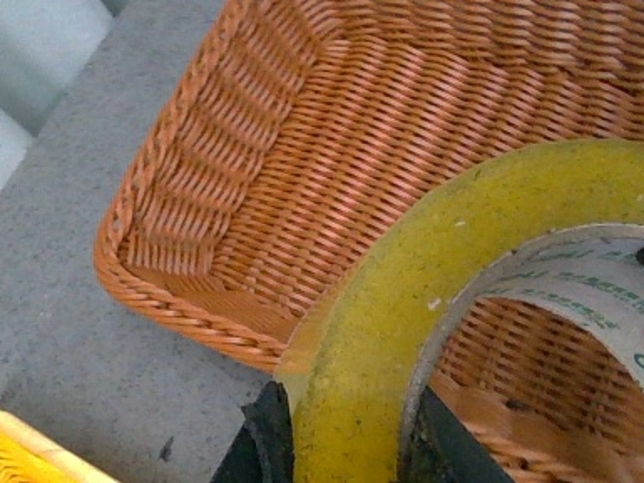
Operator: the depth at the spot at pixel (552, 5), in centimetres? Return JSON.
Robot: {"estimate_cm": 32.7}
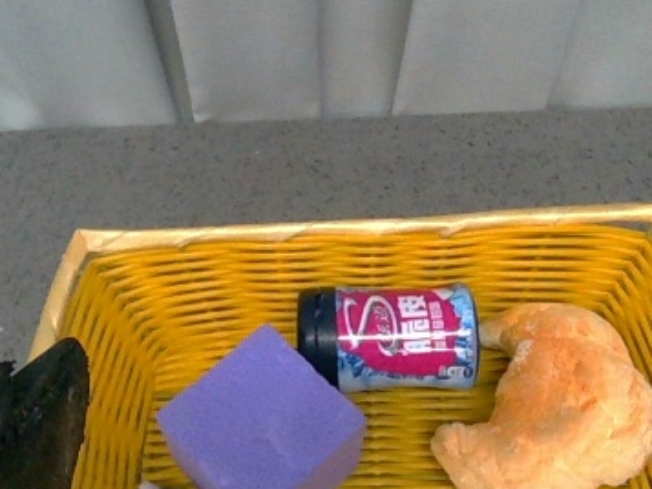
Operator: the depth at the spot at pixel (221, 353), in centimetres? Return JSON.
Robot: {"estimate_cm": 35.3}
